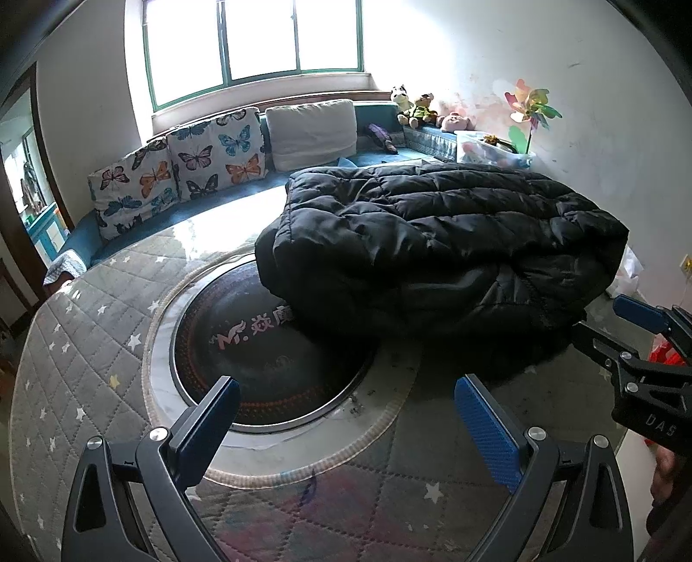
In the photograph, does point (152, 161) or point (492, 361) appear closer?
point (492, 361)

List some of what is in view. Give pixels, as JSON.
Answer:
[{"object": "round dark glass hotplate", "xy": [268, 350]}, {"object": "black puffer jacket", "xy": [433, 242]}, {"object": "round table", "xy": [78, 346]}]

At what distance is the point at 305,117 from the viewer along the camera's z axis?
1.410 metres

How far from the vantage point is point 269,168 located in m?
1.595

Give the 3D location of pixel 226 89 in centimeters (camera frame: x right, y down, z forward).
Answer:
(-93.2, -171.5, 156.2)

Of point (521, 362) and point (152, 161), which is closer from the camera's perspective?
point (521, 362)

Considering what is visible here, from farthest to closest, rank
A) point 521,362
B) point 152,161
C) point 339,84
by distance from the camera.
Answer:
point 339,84
point 152,161
point 521,362

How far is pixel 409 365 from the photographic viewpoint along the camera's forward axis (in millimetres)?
259

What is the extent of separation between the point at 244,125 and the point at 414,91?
1.241 meters

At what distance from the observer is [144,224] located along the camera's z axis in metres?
1.324

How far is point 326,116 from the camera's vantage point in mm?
1442

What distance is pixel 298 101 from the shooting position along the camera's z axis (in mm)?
1630

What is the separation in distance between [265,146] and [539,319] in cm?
179.3

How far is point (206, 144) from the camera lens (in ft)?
4.366

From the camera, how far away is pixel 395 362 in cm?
26.3

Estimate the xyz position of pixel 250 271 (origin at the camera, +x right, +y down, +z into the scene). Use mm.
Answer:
(-129, -37, 373)

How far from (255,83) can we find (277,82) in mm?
188

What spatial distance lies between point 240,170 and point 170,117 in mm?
1048
